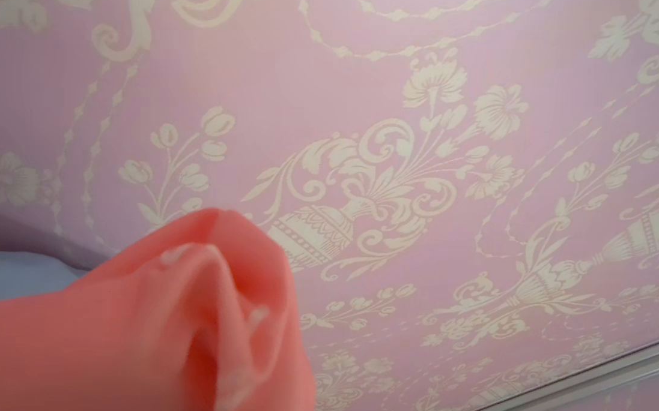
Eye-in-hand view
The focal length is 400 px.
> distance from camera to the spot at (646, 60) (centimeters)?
32.6 centimeters, roughly.
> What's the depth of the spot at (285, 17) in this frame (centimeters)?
Somewhere near 24.6 centimeters.
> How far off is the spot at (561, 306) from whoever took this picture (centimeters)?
The depth is 56.8 centimeters.
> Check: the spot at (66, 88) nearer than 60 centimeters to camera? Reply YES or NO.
YES
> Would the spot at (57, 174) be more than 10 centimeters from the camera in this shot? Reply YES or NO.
YES
